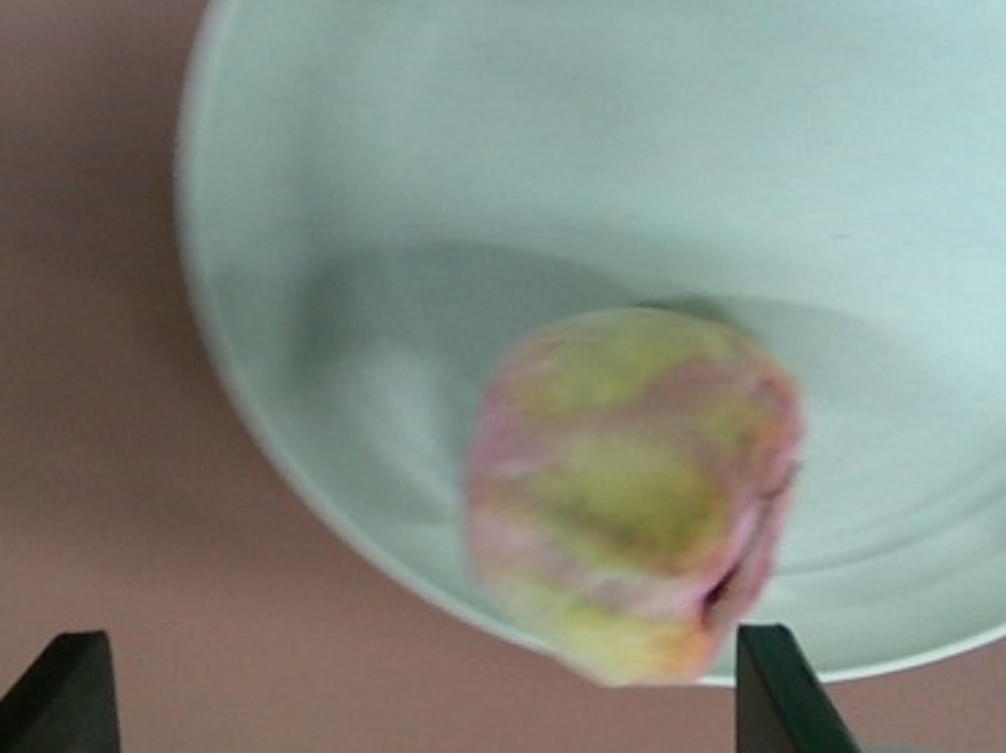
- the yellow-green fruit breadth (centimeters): 6
